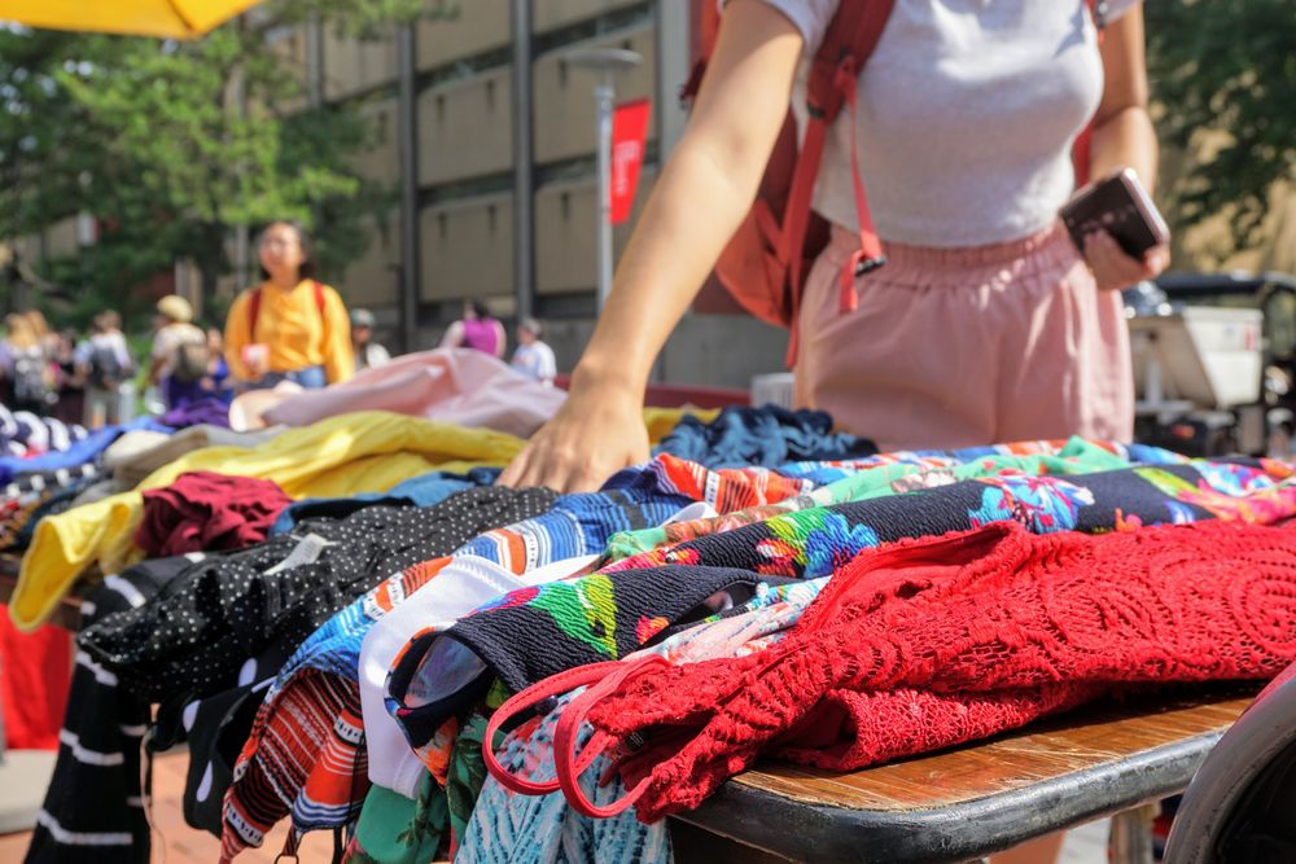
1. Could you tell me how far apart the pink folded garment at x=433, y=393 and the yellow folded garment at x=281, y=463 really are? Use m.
0.403 meters
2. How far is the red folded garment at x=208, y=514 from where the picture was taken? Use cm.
202.5 centimeters
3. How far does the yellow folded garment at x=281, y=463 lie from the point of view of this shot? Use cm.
226.6 centimeters
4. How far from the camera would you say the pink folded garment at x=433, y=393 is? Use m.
2.639 meters
